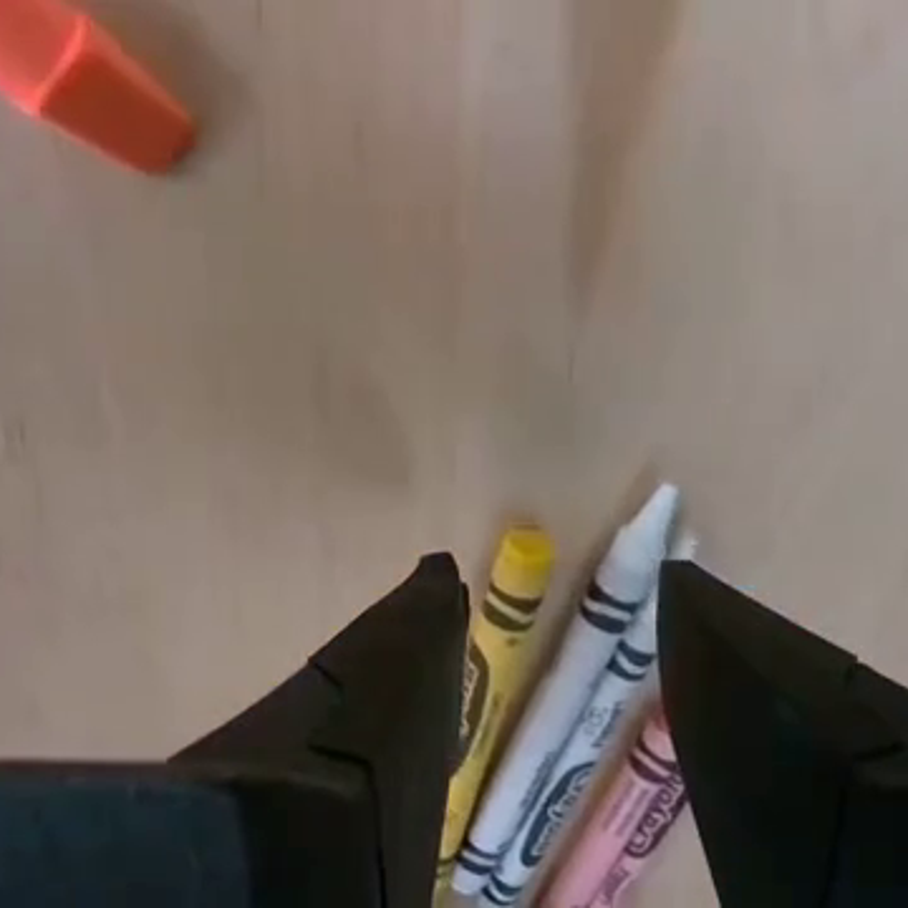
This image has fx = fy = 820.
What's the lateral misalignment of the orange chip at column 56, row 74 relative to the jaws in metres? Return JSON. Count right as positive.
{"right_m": -0.052}
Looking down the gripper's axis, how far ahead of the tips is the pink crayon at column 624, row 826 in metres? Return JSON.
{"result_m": 0.038}
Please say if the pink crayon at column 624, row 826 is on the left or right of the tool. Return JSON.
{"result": "right"}
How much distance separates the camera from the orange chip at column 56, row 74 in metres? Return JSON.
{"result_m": 0.077}
